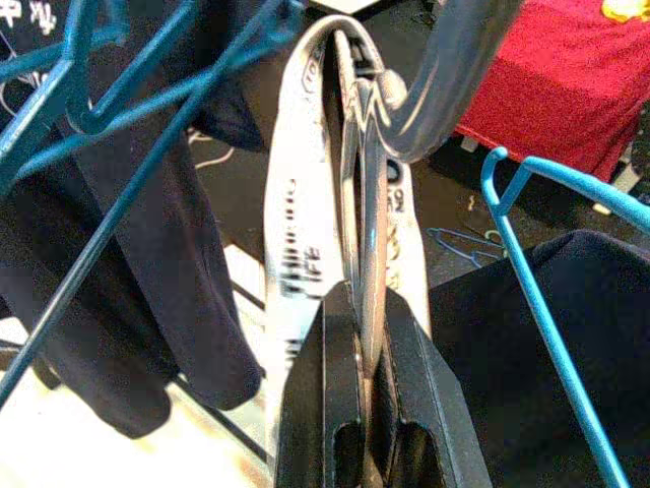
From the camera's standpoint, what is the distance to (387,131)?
0.205 ft

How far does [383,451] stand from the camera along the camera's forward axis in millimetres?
69

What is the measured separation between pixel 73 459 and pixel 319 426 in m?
0.957

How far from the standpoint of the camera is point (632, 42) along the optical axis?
969 millimetres

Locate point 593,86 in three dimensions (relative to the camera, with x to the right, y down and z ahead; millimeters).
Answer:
(646, -361, 978)

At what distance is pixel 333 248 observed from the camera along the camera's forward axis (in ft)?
0.404

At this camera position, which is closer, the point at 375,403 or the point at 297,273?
the point at 375,403

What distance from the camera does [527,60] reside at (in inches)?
40.53

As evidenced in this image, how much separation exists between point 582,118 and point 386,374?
1169 millimetres

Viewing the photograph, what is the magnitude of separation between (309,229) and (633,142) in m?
1.065

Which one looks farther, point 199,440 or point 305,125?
point 199,440

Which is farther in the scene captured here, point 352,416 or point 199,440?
point 199,440

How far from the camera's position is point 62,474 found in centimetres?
77.2

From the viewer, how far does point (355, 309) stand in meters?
0.086

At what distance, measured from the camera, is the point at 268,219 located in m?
0.130

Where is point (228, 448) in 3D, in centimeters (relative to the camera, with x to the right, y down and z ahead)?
(-19.4, 42.3, 81.7)

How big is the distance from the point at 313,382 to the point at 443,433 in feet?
0.074

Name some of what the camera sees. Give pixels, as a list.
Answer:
- grey hanger (447, 81)
